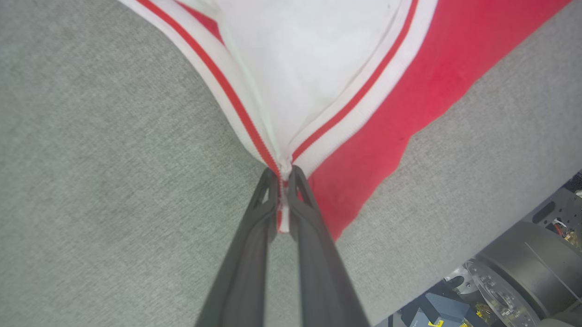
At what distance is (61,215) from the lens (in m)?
0.122

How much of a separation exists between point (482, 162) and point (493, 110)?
0.035m

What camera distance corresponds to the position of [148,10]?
103 mm

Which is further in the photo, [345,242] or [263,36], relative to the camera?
[345,242]

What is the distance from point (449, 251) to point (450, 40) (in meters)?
0.139

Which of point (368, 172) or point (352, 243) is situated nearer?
point (368, 172)

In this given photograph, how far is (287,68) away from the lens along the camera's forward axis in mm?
110

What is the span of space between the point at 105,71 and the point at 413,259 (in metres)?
0.218

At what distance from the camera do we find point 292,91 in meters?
0.112

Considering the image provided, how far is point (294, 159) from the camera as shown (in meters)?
0.116

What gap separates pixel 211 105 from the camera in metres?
0.116

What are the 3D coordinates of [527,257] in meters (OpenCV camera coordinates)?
(0.290, 0.116, 0.263)

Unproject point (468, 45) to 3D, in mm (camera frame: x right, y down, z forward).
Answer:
(97, -64, 117)

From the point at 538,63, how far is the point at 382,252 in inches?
6.23

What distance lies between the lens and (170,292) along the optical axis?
14.0cm

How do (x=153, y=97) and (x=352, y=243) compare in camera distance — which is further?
(x=352, y=243)

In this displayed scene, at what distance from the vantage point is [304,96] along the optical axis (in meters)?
0.113

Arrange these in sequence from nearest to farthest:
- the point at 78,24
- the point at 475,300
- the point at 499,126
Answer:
the point at 78,24 < the point at 499,126 < the point at 475,300

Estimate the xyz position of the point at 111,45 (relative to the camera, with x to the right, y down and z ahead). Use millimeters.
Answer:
(-88, -58, 106)

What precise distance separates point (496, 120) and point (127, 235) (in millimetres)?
235

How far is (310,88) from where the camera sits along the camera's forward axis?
0.113 meters

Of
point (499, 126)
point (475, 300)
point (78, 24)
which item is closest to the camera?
point (78, 24)

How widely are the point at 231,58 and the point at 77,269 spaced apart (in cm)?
15.3
